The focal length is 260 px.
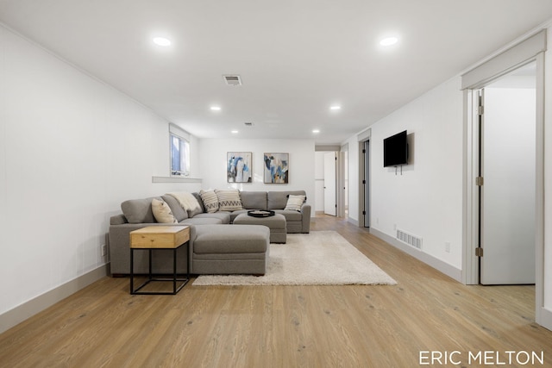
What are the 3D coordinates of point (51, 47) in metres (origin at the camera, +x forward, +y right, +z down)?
(2.30, -2.00, -1.21)

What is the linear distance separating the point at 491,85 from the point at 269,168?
4.98 m

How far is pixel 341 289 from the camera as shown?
8.78 ft

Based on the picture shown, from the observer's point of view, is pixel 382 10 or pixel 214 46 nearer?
pixel 382 10

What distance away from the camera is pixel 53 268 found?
7.73 ft

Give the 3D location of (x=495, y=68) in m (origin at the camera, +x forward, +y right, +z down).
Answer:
(2.44, 2.07, -1.09)

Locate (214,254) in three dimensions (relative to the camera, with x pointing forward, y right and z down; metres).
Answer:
(2.98, -0.71, 0.82)

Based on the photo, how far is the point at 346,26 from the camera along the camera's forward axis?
78.3 inches

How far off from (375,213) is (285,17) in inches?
176

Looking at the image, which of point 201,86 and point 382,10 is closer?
point 382,10

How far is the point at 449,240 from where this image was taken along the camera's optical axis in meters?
3.05

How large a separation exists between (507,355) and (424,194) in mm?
2231

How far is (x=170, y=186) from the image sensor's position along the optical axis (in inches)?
198

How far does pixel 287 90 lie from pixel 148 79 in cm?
167

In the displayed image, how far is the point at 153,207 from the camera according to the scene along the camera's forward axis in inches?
130

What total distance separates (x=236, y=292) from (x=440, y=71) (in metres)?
3.23

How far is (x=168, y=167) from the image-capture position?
500cm

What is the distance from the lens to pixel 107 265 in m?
3.10

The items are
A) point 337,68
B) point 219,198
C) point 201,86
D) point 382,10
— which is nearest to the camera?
point 382,10

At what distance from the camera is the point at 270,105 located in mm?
4035

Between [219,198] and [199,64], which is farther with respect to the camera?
[219,198]

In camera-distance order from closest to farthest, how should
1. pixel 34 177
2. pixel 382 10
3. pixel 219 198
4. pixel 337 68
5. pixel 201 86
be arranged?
pixel 382 10, pixel 34 177, pixel 337 68, pixel 201 86, pixel 219 198

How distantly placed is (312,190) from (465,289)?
4598 millimetres
